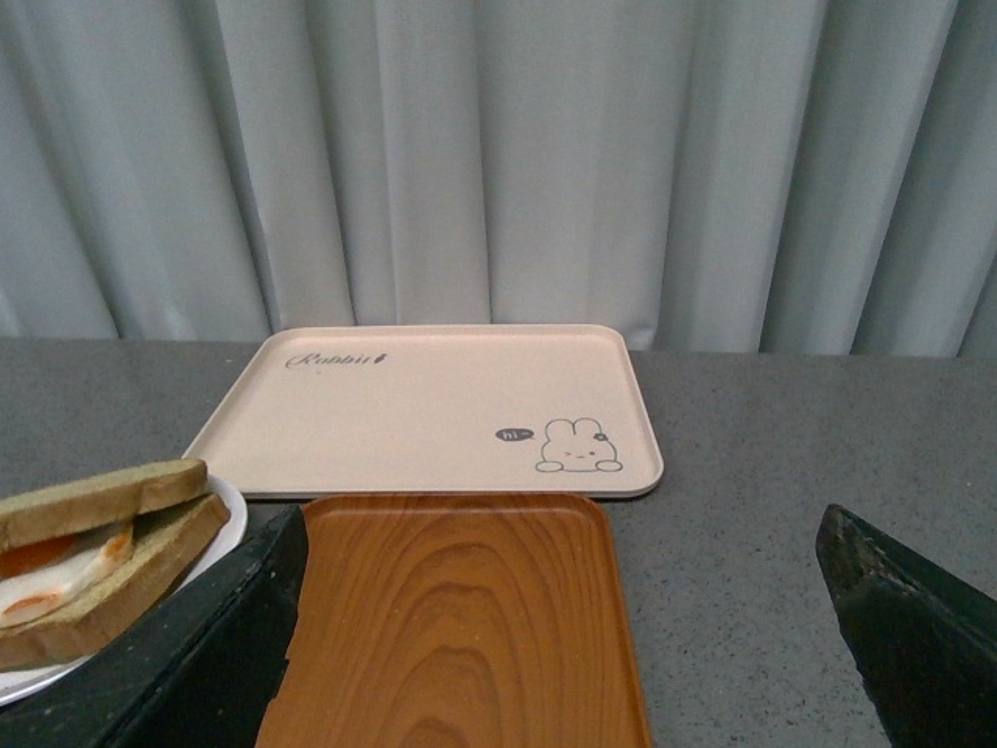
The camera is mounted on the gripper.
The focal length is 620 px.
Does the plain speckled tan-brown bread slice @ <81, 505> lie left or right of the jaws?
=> Left for the plain speckled tan-brown bread slice @ <81, 505>.
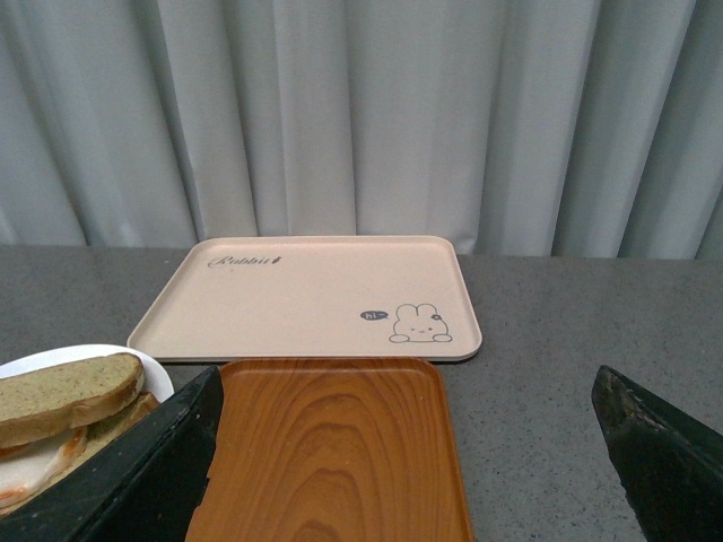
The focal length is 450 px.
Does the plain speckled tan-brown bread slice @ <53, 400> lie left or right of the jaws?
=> Left for the plain speckled tan-brown bread slice @ <53, 400>.
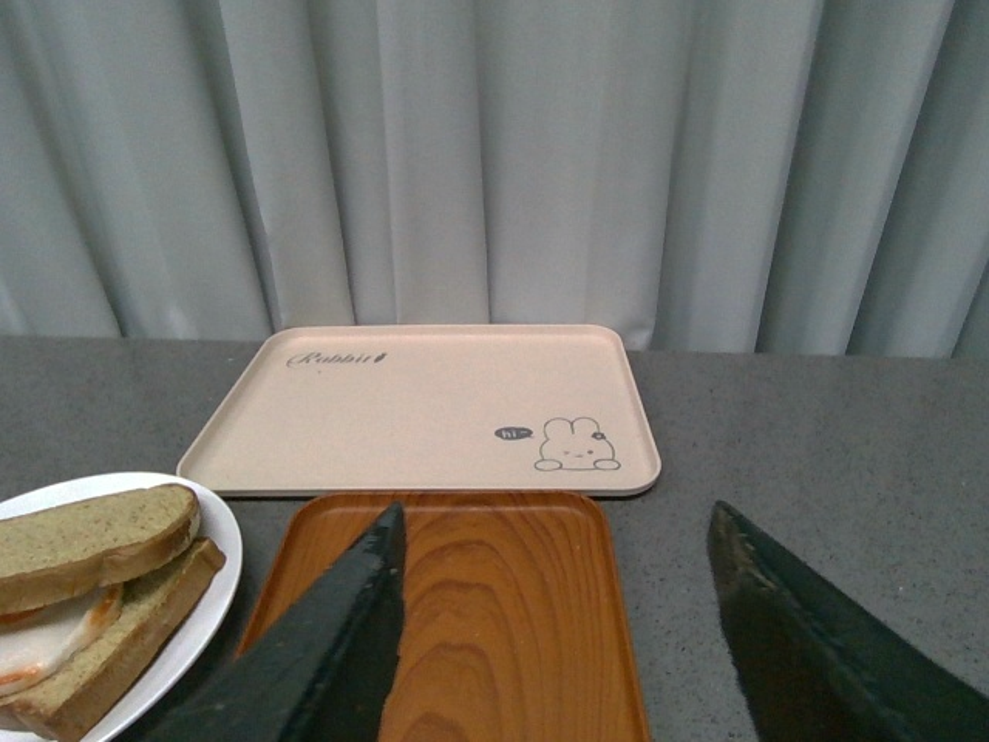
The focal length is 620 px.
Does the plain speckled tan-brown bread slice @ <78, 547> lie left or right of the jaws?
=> Left for the plain speckled tan-brown bread slice @ <78, 547>.
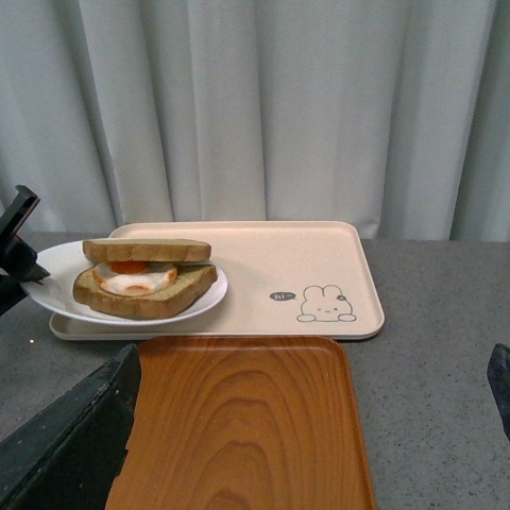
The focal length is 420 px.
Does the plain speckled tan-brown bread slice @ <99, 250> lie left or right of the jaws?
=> Left for the plain speckled tan-brown bread slice @ <99, 250>.
